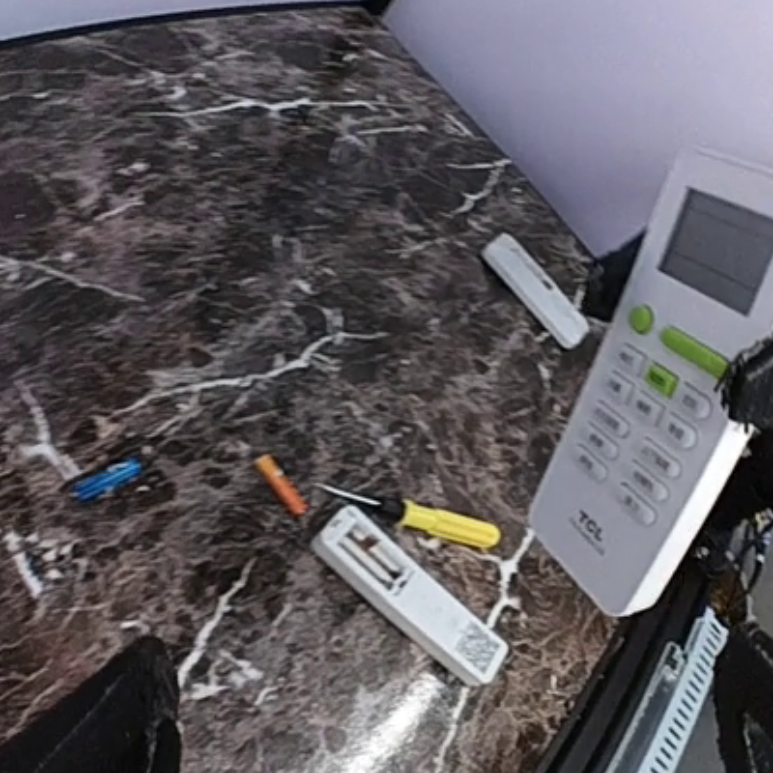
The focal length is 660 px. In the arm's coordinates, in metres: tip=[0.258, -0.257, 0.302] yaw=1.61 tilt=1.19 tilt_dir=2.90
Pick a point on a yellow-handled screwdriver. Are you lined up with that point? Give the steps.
Yellow-handled screwdriver: pixel (443, 524)
Going straight down, the gripper lands at: (135, 725)
Gap right in the picture ≈ 0.183 m
Gap up in the picture ≈ 0.160 m
Picture right, in the arm's axes = (cos(yaw), sin(yaw)) = (cos(1.61), sin(1.61)) = (-0.039, 0.999)
Picture up, in the arm's axes = (-sin(yaw), cos(yaw)) = (-0.999, -0.039)
Move = gap right × picture right + gap up × picture up = 0.183 × (-0.039, 0.999) + 0.160 × (-0.999, -0.039) = (-0.167, 0.177) m
Target = tip + move = (0.258, -0.257) + (-0.167, 0.177) = (0.091, -0.080) m
Length of the move = √((-0.167)² + 0.177²) = 0.243 m
Lined up (within 0.02 m)? 0.243 ≥ 0.02, so no
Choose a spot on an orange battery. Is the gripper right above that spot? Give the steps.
Orange battery: pixel (267, 466)
Going straight down, the gripper lands at: (135, 725)
Gap right in the picture ≈ 0.055 m
Gap up in the picture ≈ 0.171 m
Picture right, in the arm's axes = (cos(yaw), sin(yaw)) = (cos(1.61), sin(1.61)) = (-0.039, 0.999)
Picture up, in the arm's axes = (-sin(yaw), cos(yaw)) = (-0.999, -0.039)
Move = gap right × picture right + gap up × picture up = 0.055 × (-0.039, 0.999) + 0.171 × (-0.999, -0.039) = (-0.173, 0.048) m
Target = tip + move = (0.258, -0.257) + (-0.173, 0.048) = (0.085, -0.209) m
Length of the move = √((-0.173)² + 0.048²) = 0.180 m
Lined up (within 0.02 m)? 0.180 ≥ 0.02, so no
